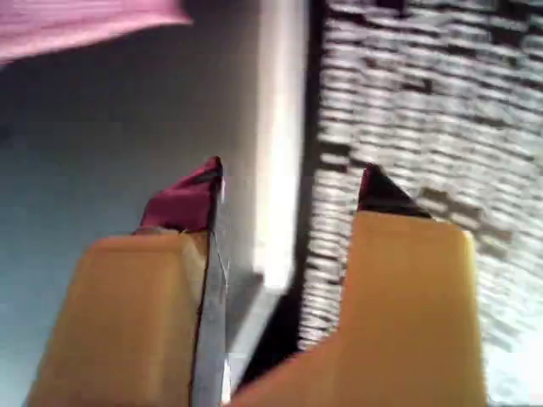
Distance of the surface at (53,251) from the lens? Report lengths in cm.
Answer: 25.7
Depth to the surface at (19,262), please. Report lengths in cm.
Answer: 24.0
Please identify which of the surface at (33,192) and the surface at (115,189) is nearest the camera.
Answer: surface at (33,192)
What's the depth of the surface at (89,119) in this frame? Report lengths in cm.
Answer: 25.3
Could you estimate how far the surface at (127,119) is from the camera? Report lengths in cm.
Answer: 27.9
Tell me the distance from the camera to the surface at (84,210). Report lengths in cm.
Answer: 26.9
